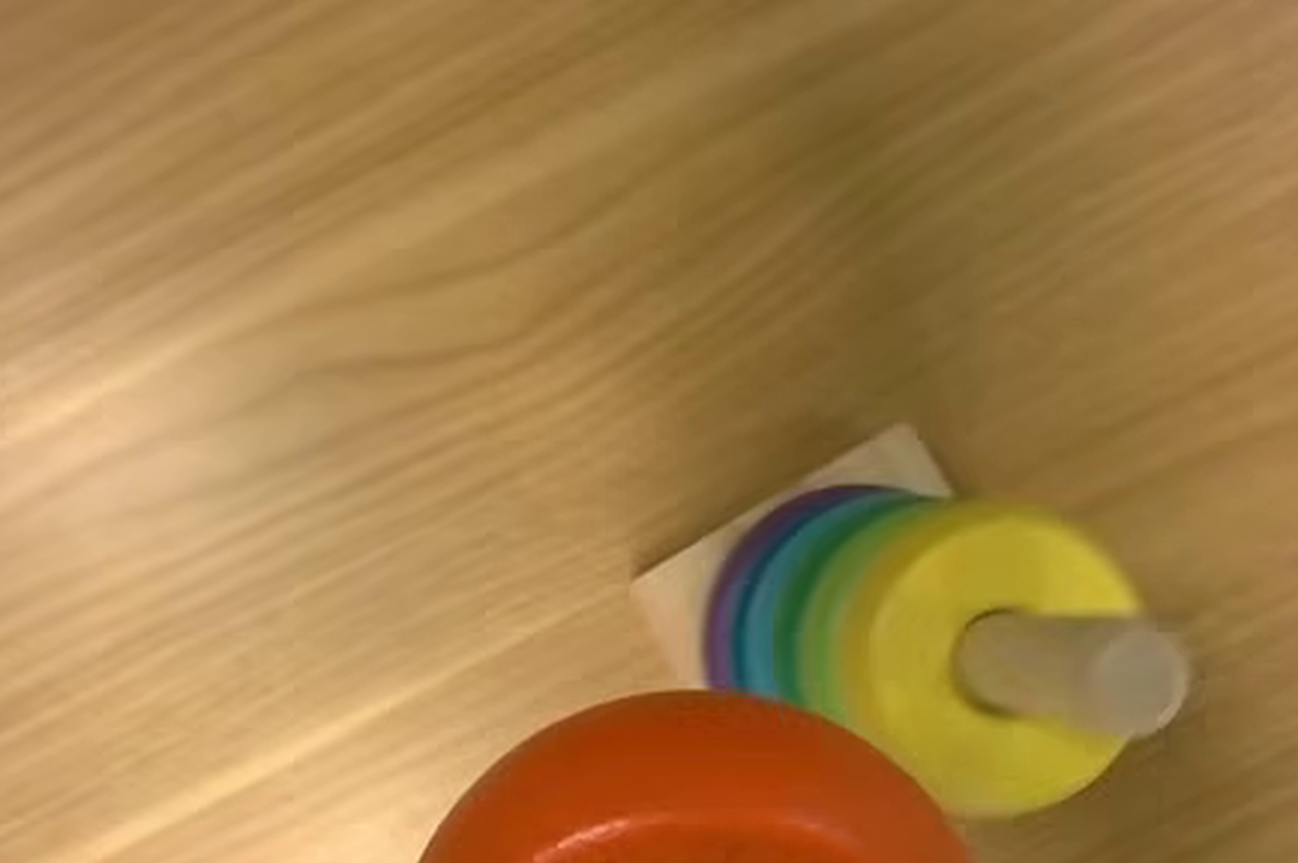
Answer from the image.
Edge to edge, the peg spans 1.5 centimeters.
